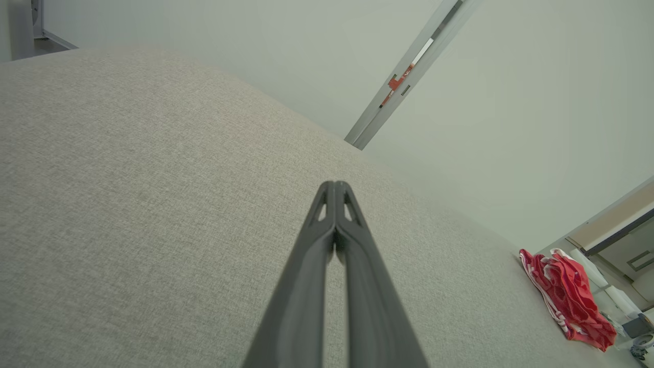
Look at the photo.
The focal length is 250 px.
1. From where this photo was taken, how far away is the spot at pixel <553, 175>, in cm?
~85.3 cm
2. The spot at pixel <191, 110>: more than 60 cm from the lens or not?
No
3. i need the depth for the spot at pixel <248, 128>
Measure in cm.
~34.3 cm
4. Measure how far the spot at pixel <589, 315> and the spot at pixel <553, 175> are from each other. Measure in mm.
~619 mm
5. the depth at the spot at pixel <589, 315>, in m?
~0.402 m
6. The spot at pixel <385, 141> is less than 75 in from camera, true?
Yes
